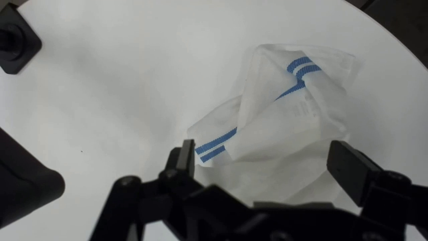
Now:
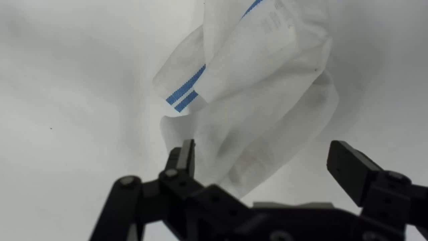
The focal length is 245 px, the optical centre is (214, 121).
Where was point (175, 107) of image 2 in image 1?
[201, 157]
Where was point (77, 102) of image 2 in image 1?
[114, 134]
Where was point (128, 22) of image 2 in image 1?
[180, 80]
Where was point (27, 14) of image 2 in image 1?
[98, 56]
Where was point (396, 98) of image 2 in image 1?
hidden
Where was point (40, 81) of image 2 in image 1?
[88, 110]
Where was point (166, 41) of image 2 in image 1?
[207, 101]
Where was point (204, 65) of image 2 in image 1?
[235, 127]
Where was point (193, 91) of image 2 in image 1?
[221, 146]
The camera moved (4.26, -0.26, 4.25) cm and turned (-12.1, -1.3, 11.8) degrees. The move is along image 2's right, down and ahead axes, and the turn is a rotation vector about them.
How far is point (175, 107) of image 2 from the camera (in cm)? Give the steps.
In image 1: (201, 157)
Lens distortion: small
Without the rotation = (201, 157) rotated by (12.1, 1.3, -11.8) degrees = (209, 107)
Parallax in x = 209 − 175 = 34 px
Pixels from centre = 209 − 214 = -5 px
Depth = (focal length × move right − pixels from centre × move ahead) ÷ parallax = (245 × 4.26 − (-5) × 4.25) ÷ 34 = (1043.7 − (-21.25)) ÷ 34 = 1064.95 ÷ 34 = 31.3 cm
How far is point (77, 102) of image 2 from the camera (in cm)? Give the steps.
In image 1: (114, 134)
Lens distortion: small
Without the rotation = (114, 134) rotated by (12.1, 1.3, -11.8) degrees = (120, 102)
Parallax in x = 120 − 77 = 43 px
Pixels from centre = 120 − 214 = -94 px
Depth = (focal length × move right − pixels from centre × move ahead) ÷ parallax = (245 × 4.26 − (-94) × 4.25) ÷ 43 = (1043.7 − (-399.5)) ÷ 43 = 1443.2 ÷ 43 = 33.6 cm
